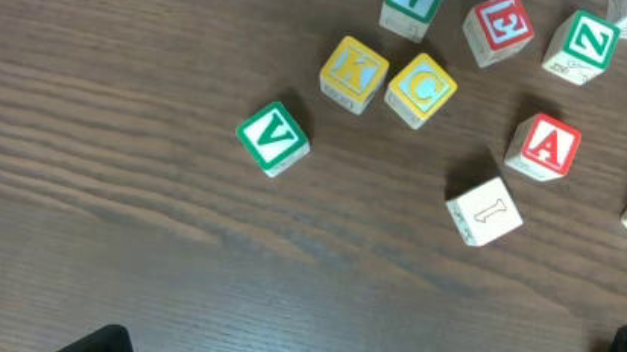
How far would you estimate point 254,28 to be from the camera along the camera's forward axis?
318 mm

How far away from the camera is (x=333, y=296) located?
0.30 m

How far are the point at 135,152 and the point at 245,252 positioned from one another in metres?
0.09

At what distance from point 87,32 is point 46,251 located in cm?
13.6

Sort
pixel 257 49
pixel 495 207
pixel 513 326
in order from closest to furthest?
pixel 495 207 → pixel 513 326 → pixel 257 49

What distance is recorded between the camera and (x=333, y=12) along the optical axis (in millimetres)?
317

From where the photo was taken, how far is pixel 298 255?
30.0cm

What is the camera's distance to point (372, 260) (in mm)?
298

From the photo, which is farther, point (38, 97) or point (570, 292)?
point (38, 97)

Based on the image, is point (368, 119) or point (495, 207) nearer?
point (495, 207)

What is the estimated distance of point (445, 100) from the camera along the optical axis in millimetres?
308

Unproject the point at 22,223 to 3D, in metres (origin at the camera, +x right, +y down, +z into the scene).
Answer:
(-0.171, 0.028, 0.309)

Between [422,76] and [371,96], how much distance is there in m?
0.03

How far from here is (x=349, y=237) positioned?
0.985ft

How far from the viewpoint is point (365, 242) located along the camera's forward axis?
0.30 m

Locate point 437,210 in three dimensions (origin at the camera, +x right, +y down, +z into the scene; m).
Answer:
(0.078, 0.021, 0.300)

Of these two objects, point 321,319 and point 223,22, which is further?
point 223,22

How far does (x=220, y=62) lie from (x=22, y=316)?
189 mm

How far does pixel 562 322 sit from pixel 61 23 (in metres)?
0.36

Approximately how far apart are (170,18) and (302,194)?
13.9 cm

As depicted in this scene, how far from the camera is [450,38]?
0.31 metres

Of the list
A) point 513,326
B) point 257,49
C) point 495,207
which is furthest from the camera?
point 257,49

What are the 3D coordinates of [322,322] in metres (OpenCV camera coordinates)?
(0.006, 0.088, 0.295)
